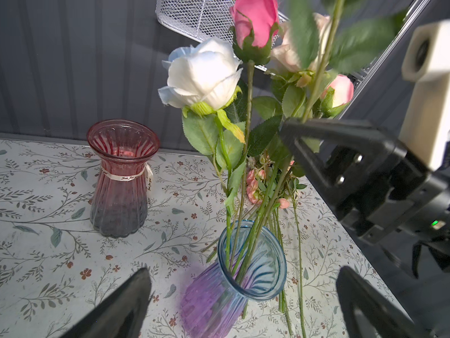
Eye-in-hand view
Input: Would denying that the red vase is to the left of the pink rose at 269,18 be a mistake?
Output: yes
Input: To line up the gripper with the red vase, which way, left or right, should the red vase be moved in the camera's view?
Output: right
